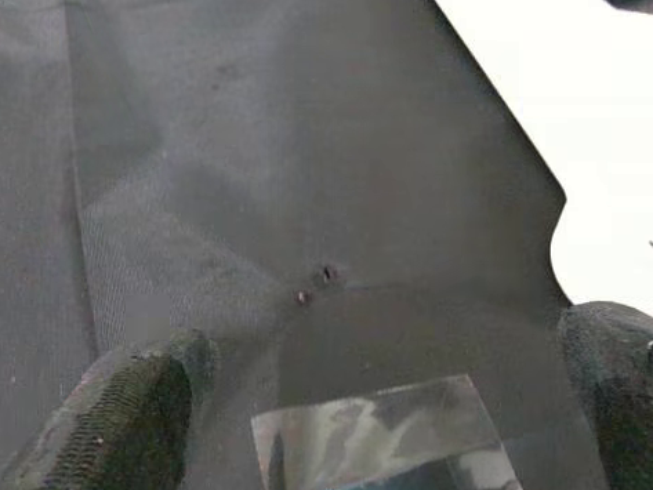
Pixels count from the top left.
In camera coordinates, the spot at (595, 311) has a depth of 88 mm.
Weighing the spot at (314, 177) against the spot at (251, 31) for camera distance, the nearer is the spot at (314, 177).
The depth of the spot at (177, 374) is 85 mm.
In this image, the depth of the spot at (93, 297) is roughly 159 mm.
